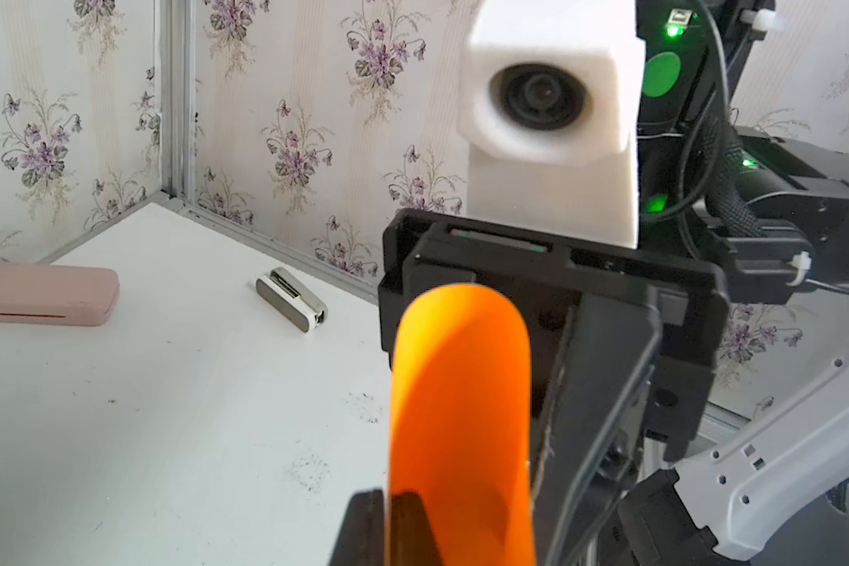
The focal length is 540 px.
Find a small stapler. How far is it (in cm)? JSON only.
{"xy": [291, 298], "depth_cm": 71.6}
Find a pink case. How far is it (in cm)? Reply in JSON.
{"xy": [34, 294], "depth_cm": 62.9}
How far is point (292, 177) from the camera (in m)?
0.873
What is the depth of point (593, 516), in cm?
13.2
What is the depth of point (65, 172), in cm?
73.7
